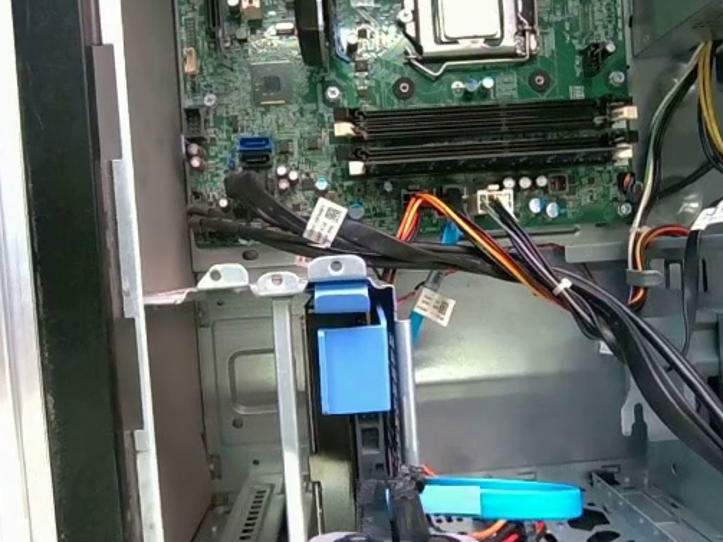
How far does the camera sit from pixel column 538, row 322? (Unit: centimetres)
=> It's roughly 33.3 centimetres from the lens.
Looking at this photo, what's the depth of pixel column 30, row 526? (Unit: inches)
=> Its depth is about 12.8 inches.
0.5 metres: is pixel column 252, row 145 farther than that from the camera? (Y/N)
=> N.
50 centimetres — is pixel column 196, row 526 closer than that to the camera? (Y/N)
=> Y.
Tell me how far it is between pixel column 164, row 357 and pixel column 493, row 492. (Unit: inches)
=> Roughly 6.2 inches in a straight line.
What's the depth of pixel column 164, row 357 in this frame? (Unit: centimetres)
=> Somewhere near 25.3 centimetres.
